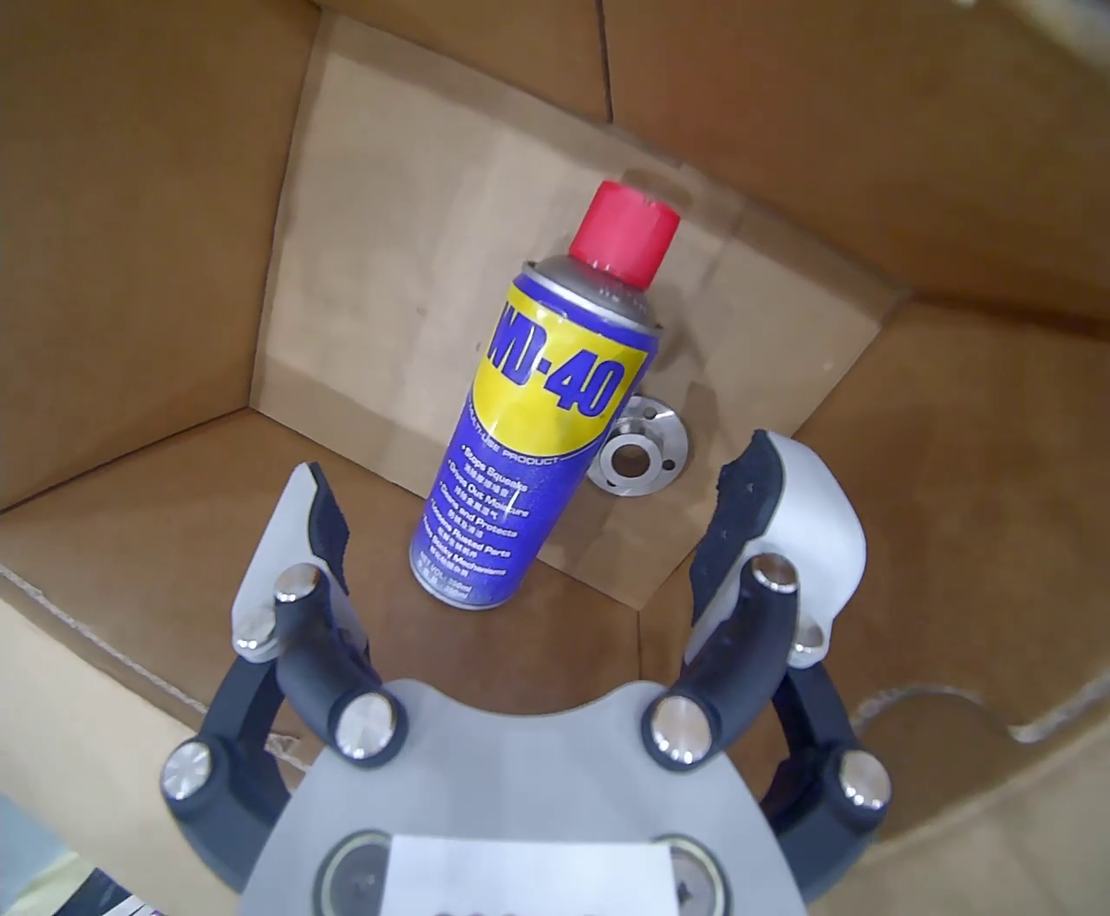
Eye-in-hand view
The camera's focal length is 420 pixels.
Operator: How long do you think the can seen at 538,416 is?
Robot: 19.5 cm
